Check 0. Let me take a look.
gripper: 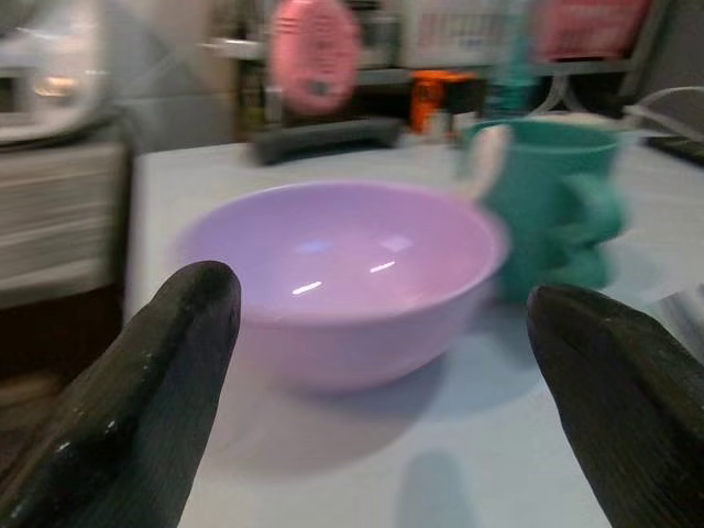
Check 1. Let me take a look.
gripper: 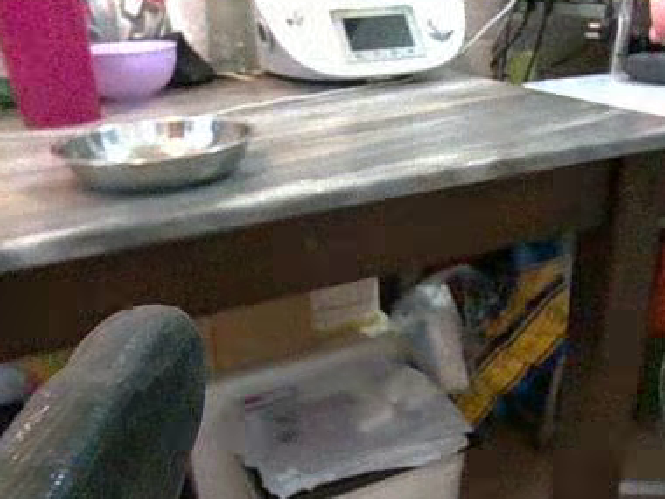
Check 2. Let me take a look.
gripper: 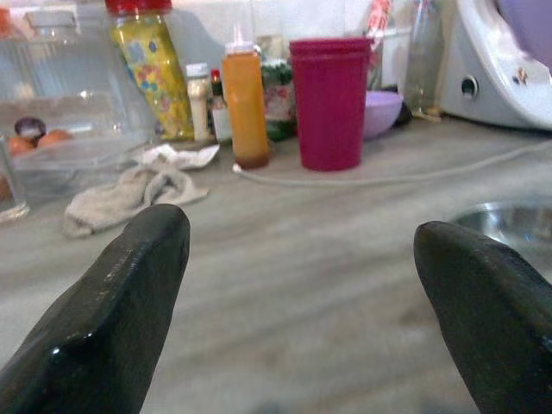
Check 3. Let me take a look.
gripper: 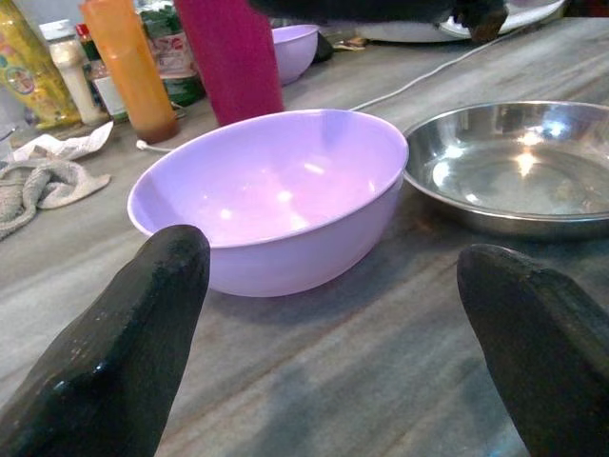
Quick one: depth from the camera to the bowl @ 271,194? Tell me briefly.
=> Close to 0.257 metres.
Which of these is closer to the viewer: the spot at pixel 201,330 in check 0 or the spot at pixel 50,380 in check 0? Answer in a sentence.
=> It's the spot at pixel 201,330 in check 0.
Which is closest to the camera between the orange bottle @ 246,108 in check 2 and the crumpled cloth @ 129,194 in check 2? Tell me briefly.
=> The crumpled cloth, by the look of it.
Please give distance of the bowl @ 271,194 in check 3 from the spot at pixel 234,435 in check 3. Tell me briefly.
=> About 0.151 metres apart.
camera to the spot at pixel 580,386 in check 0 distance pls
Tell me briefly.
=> Approximately 0.079 metres.
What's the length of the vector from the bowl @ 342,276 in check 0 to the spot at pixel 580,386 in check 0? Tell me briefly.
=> Around 0.180 metres, point to point.
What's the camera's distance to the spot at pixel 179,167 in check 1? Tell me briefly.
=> Approximately 0.532 metres.
